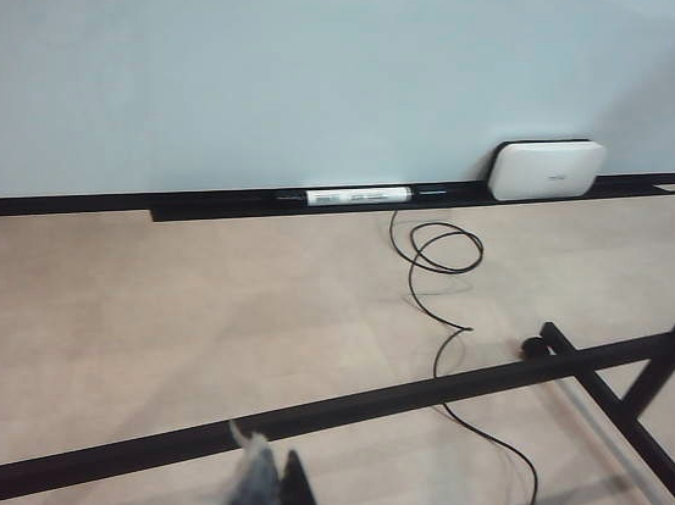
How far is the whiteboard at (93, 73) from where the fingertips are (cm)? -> 38.6 cm.
